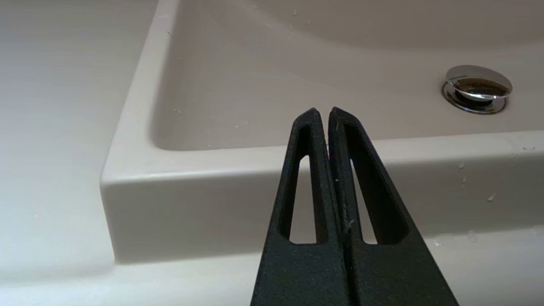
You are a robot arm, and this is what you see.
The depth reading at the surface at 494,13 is 47 centimeters.
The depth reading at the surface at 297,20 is 46 centimeters.
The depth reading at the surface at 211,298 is 18 centimeters.
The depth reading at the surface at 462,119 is 40 centimeters.
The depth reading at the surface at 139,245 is 19 centimeters.
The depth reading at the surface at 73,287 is 19 centimeters.
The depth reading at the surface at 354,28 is 47 centimeters.
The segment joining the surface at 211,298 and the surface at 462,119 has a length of 32 centimeters.
